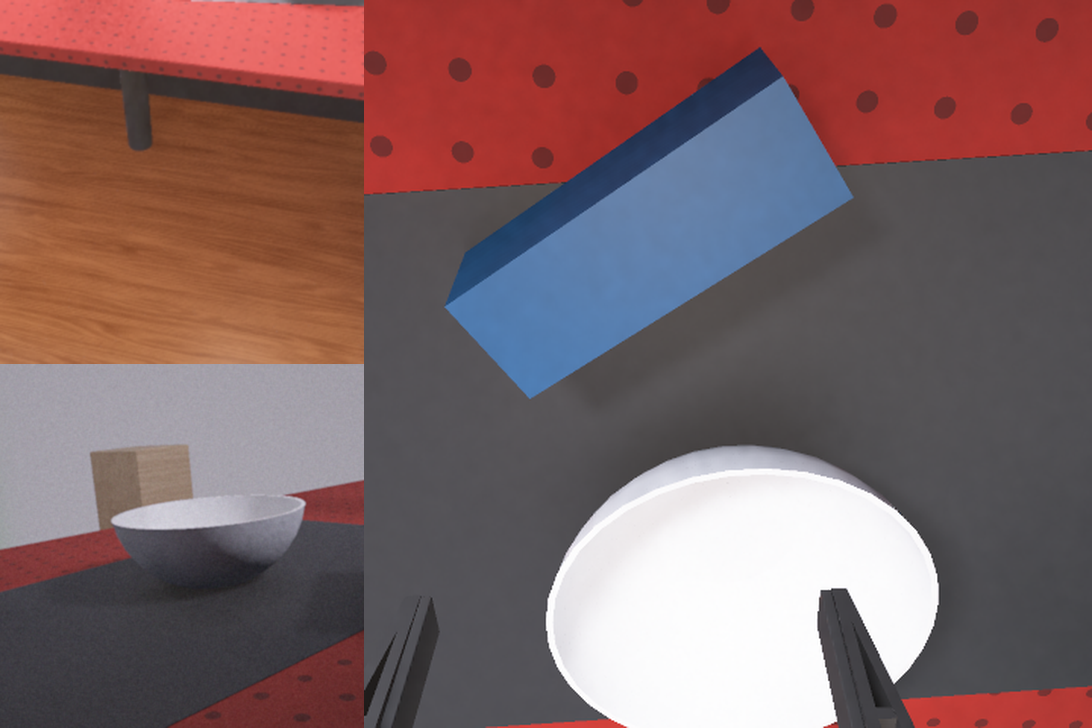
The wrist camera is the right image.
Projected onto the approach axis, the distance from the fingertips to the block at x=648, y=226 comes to 18.6 centimeters.
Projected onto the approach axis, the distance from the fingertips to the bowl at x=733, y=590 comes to 23.6 centimeters.
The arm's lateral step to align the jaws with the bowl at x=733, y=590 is 4.9 centimeters to the right.
